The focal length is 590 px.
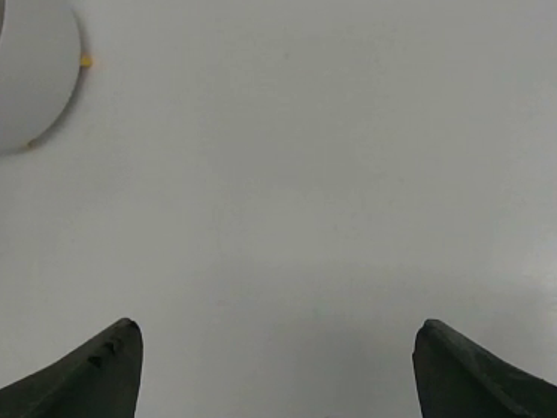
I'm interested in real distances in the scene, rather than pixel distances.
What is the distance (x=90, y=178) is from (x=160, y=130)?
0.073 metres

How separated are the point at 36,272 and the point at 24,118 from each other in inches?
4.90

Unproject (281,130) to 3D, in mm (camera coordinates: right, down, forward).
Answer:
(2, -54, 416)

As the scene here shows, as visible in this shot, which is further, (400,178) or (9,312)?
(9,312)

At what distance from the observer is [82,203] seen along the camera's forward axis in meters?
0.475

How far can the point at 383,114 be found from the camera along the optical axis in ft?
1.274

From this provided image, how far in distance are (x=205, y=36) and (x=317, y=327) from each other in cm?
23.7

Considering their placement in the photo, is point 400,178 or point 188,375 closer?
point 400,178

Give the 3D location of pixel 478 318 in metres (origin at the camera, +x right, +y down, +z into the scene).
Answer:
(0.118, 0.065, 0.342)

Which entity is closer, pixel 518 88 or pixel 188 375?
pixel 518 88

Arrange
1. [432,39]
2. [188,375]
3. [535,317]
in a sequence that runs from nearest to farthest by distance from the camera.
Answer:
[535,317] → [432,39] → [188,375]

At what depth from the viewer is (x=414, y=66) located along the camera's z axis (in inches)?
15.17

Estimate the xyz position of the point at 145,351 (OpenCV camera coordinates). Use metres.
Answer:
(-0.098, 0.105, 0.428)

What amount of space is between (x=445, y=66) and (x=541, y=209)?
0.109 metres

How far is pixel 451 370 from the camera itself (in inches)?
4.44

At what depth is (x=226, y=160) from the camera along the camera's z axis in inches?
16.89

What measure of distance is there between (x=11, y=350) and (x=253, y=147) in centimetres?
26.5

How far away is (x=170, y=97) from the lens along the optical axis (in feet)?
1.506

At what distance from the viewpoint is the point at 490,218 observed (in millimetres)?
349

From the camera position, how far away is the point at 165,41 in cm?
47.1

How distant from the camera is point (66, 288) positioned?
1.533 ft

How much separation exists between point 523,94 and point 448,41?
0.196 feet

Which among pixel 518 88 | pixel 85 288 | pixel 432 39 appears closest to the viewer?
pixel 518 88
